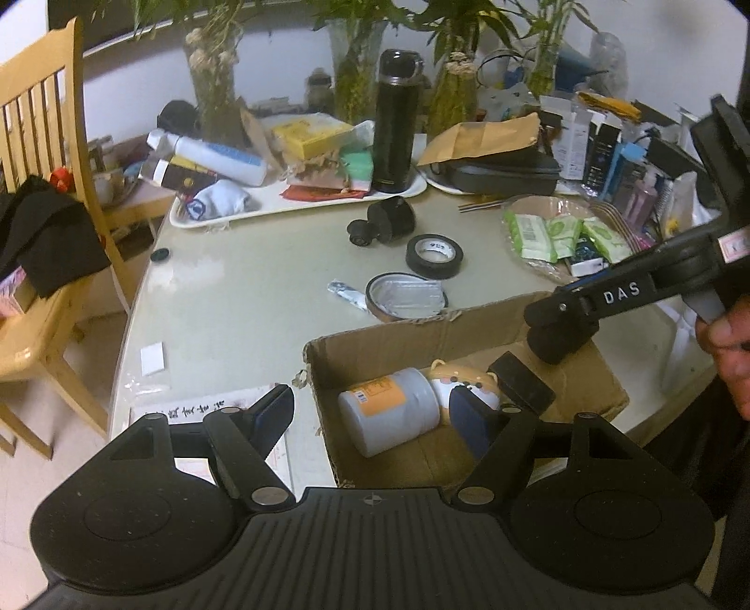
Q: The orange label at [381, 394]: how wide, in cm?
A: 3.2 centimetres.
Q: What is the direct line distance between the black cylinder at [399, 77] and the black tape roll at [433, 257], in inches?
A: 10.6 inches.
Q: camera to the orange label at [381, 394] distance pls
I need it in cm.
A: 24.3 centimetres.
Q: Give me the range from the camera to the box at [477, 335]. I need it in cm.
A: 31.7 centimetres.
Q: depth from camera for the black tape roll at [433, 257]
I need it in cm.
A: 45.1 centimetres.
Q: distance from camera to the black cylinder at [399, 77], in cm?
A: 41.5 centimetres.
